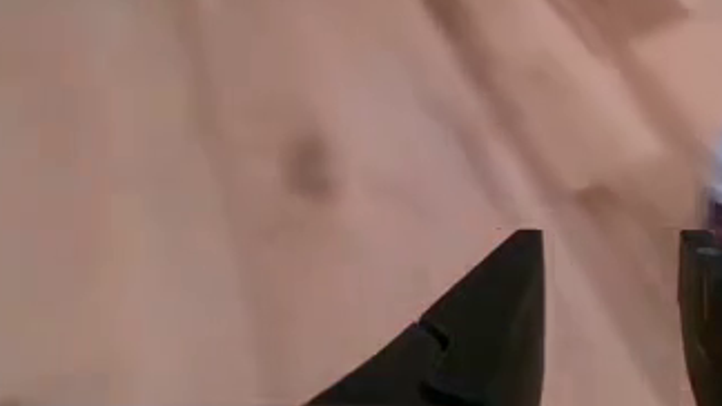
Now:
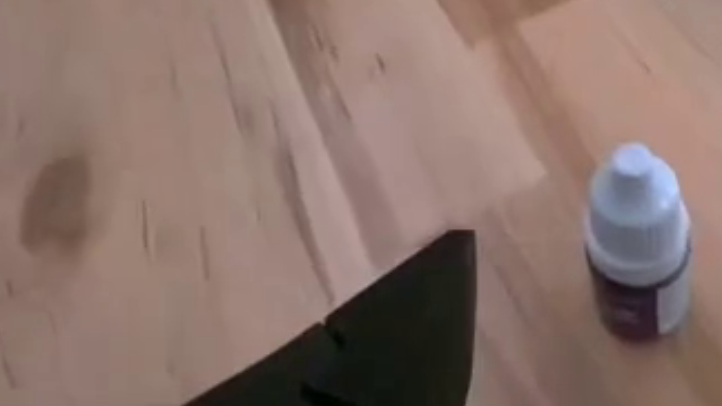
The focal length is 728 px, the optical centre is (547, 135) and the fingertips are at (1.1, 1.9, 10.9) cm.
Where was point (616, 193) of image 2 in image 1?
out of view
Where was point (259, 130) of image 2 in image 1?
[445, 118]
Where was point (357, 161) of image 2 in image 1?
[522, 139]
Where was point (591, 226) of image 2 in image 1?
[710, 172]
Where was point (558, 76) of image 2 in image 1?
[664, 81]
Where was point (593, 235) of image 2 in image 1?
[719, 178]
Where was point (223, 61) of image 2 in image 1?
[408, 70]
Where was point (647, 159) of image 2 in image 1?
out of view
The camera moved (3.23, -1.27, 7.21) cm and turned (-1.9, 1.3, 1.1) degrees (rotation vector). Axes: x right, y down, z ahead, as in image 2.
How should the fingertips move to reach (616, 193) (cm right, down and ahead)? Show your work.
Same point in image 1: out of view, so can't triangulate
Depth by eye ≈ 11.3 cm
Right of the camera = (x - centre x) * depth / focal length = (616 - 547) * 11.3 / 728 = 1.1 cm
Down from the camera = (y - centre y) * depth / focal length = (193 - 135) * 11.3 / 728 = 0.9 cm
From the fingertips = (right, down, depth) - fingertips = (1.1, 0.9, 11.3) - (1.1, 1.9, 10.9) = (0.0, -1.0, 0.4) cm
Would closing now pinch that exact spot? maybe
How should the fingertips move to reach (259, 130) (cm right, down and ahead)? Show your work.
Same point in image 1: (445, 118)
Lens distortion: small
Corrected for the turn = (445, 118) rotated by (1.9, -1.3, -1.1) degrees = (427, 96)
Disparity in x = 427 - 259 = 168 px
Pixels from centre = 427 - 547 = -120 px
Depth = (focal length * move right - pixels from centre * move ahead) / disparity = (728 * 3.23 - (-120) * 7.21) / 168 = (2351.44 - (-865.2)) / 168 = 3216.64 / 168 = 19.1 cm
Right of the camera = (x - centre x) * depth / focal length = (259 - 547) * 19.1 / 728 = -7.6 cm
Down from the camera = (y - centre y) * depth / focal length = (130 - 135) * 19.1 / 728 = -0.1 cm
From the fingertips = (right, down, depth) - fingertips = (-7.6, -0.1, 19.1) - (1.1, 1.9, 10.9) = (-8.7, -2.0, 8.2) cm
Would closing now pinch that exact spot? no
